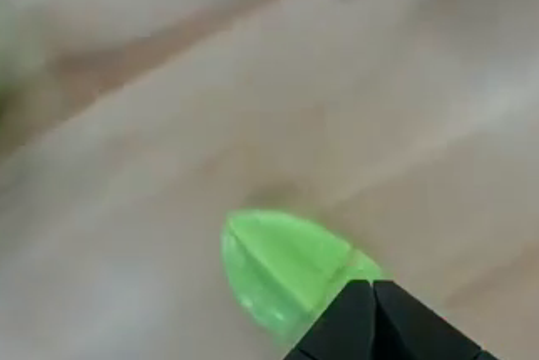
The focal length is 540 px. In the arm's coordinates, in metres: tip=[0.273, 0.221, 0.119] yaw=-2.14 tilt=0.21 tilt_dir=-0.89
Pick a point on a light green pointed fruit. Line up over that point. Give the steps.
Light green pointed fruit: pixel (290, 262)
Spot straight below the gripper: (334, 212)
Offset right in the image ≈ -0.020 m
Offset up in the image ≈ -0.017 m
Image right, in the arm's axes = (cos(yaw), sin(yaw)) = (cos(-2.14), sin(-2.14)) = (-0.539, -0.842)
Image up, in the arm's axes = (-sin(yaw), cos(yaw)) = (0.842, -0.539)
Move = offset right · image right + offset up · image up = -0.020 · (-0.539, -0.842) + (-0.017) · (0.842, -0.539) = (-0.004, 0.026) m
Goal = tip + move = (0.273, 0.221) + (-0.004, 0.026) = (0.269, 0.247) m
Distance to move = √((-0.004)² + 0.026²) = 0.026 m
Already lined up (within 0.02 m)? 0.026 ≥ 0.02, so no
